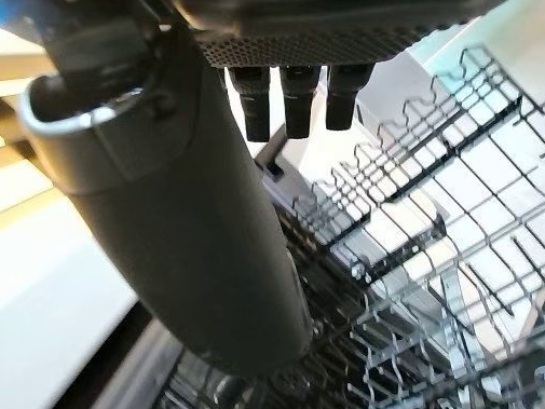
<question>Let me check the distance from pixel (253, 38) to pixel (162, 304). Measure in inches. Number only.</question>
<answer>2.4</answer>
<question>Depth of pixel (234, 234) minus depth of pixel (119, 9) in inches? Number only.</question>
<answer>1.0</answer>
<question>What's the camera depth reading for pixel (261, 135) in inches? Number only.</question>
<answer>6.7</answer>
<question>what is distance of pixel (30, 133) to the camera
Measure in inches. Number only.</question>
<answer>2.1</answer>
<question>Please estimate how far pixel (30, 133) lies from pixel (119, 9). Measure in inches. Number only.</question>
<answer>1.0</answer>
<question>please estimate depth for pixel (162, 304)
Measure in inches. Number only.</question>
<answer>3.0</answer>
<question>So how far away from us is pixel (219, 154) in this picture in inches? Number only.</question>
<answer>2.4</answer>
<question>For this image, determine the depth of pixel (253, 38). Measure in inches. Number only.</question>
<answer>2.4</answer>
